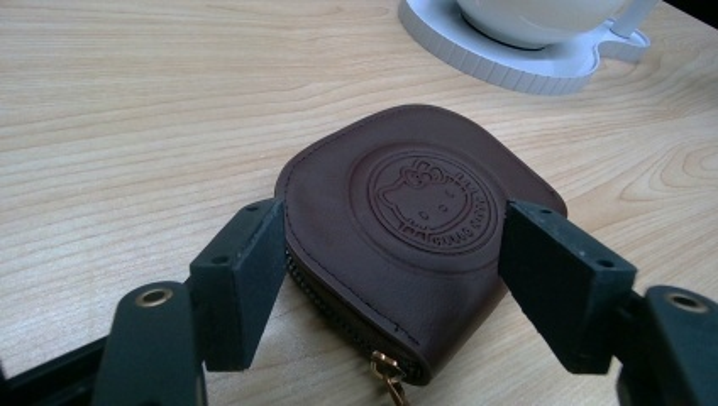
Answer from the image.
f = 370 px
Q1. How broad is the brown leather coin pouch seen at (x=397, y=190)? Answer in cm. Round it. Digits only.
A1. 9

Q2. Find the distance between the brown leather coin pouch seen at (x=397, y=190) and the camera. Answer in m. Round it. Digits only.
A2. 0.14

